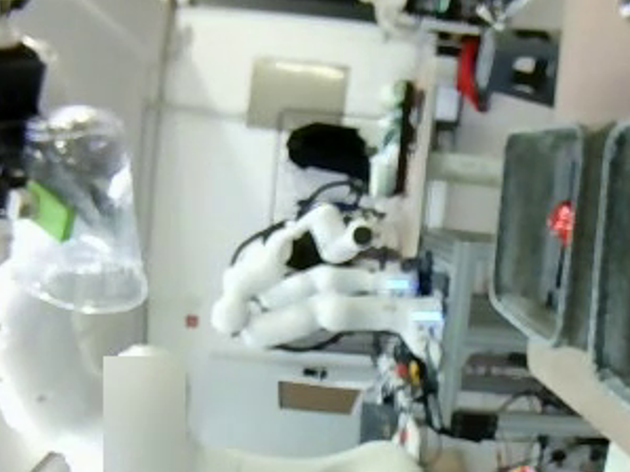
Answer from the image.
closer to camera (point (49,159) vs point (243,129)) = point (49,159)
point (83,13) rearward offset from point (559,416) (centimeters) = 161
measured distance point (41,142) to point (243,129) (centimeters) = 535
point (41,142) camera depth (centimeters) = 43
